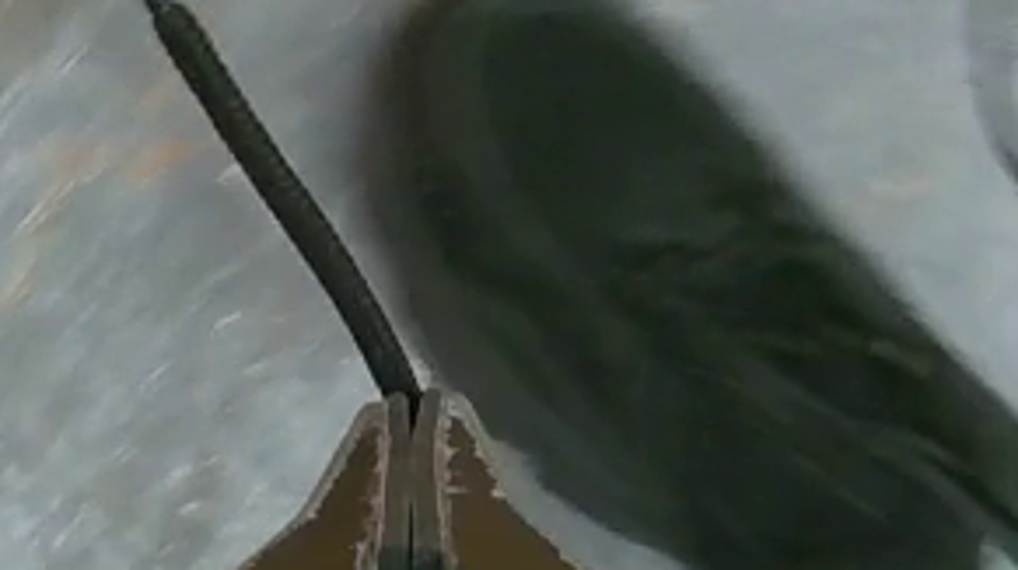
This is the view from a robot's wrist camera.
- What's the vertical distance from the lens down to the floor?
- Roughly 0.344 m.
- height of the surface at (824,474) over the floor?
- Roughly 0.094 m.
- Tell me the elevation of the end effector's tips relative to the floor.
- Roughly 0.198 m.
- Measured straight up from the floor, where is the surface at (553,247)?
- Roughly 0.066 m.
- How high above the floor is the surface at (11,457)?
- Roughly 0.000 m.
